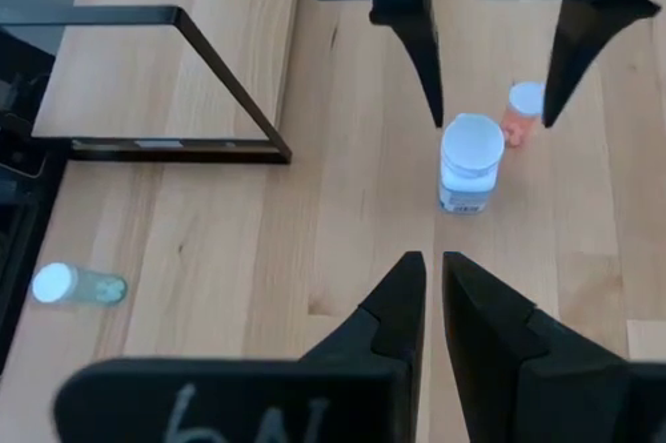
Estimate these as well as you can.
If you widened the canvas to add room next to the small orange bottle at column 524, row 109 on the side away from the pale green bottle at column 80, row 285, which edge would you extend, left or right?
right
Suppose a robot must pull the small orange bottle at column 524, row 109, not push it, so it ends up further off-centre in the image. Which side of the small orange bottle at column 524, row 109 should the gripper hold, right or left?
right
